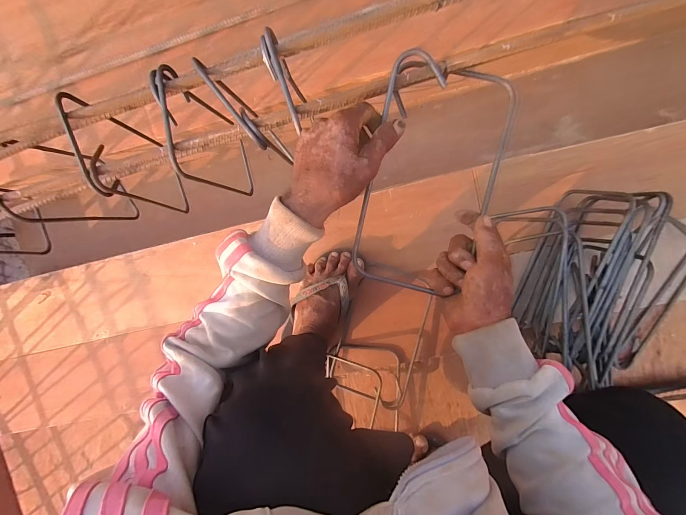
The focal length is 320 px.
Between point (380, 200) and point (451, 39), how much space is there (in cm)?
30.9

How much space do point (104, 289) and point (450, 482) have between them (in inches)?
29.61

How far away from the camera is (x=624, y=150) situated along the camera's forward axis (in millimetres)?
542

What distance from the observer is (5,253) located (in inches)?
35.81

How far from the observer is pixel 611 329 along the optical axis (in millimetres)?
460

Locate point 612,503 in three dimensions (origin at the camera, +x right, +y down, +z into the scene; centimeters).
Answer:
(21.9, 20.0, 25.9)

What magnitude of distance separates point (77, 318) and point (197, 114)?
50.6 centimetres

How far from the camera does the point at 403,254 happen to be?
60.6 centimetres

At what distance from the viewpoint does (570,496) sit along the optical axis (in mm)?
269

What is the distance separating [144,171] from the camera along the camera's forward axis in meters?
0.817

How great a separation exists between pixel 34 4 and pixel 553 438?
1066 millimetres

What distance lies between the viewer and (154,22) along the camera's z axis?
1.979 feet

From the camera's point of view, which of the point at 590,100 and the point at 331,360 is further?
the point at 590,100

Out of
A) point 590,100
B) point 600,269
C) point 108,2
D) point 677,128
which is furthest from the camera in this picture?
point 590,100

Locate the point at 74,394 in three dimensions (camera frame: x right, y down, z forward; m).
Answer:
(-0.594, 0.302, 0.705)

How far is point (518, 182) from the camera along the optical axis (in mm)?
570

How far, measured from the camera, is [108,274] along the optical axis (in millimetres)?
662

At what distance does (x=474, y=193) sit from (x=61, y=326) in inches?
35.37

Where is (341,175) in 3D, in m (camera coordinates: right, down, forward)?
(-0.002, -0.075, 0.292)

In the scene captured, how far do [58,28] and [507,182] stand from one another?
0.907 meters

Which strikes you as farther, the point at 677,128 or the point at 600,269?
the point at 677,128

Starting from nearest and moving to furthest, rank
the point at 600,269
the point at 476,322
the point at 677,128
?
the point at 476,322
the point at 600,269
the point at 677,128

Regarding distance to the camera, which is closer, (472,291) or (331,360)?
(472,291)
